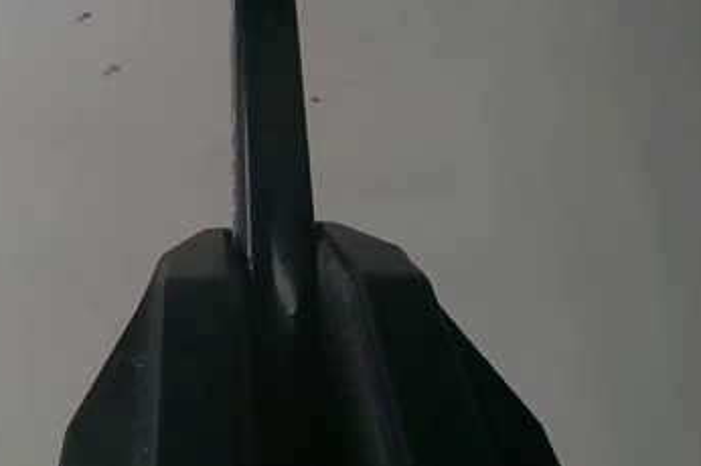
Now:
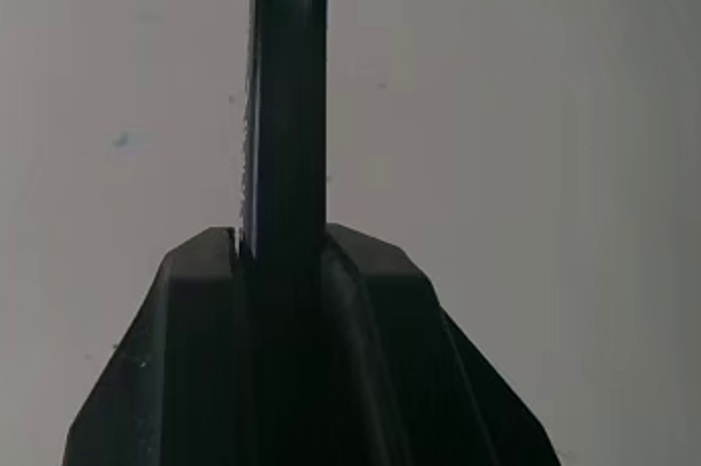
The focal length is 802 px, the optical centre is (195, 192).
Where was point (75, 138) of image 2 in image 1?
[130, 243]
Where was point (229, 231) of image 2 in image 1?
on the gripper
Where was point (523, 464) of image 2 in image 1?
on the gripper
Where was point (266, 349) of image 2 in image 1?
on the gripper
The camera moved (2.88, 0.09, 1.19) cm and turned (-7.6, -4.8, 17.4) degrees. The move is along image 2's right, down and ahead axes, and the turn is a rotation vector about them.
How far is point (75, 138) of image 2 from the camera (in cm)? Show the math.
In image 1: (130, 243)
Lens distortion: small
With the camera's turn undone = (130, 243) rotated by (7.6, 4.8, -17.4) degrees = (199, 145)
Shift in x = 199 - 75 = 124 px
Pixels from centre = 199 - 195 = 4 px
Depth = (focal length × move right - pixels from centre × move ahead) / shift = (802 × 2.88 - 4 × 1.19) / 124 = (2309.76 - 4.76) / 124 = 2305 / 124 = 18.6 cm
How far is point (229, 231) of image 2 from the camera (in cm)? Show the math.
In image 1: it moves with the camera, so can't triangulate
Depth ≈ 9.5 cm
